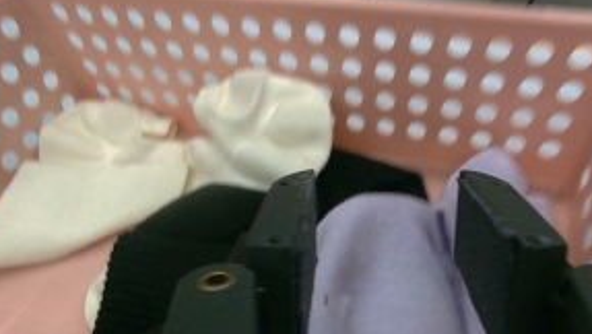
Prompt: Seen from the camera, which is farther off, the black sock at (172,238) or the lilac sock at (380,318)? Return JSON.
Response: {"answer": "black sock"}

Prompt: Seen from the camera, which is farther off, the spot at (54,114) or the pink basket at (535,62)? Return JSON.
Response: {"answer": "spot at (54,114)"}

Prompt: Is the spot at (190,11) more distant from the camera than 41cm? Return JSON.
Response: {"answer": false}

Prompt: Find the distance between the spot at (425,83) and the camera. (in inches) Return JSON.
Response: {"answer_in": 7.4}

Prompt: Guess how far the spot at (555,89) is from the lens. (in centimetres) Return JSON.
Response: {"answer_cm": 16.6}

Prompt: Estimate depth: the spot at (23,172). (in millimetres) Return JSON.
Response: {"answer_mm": 234}

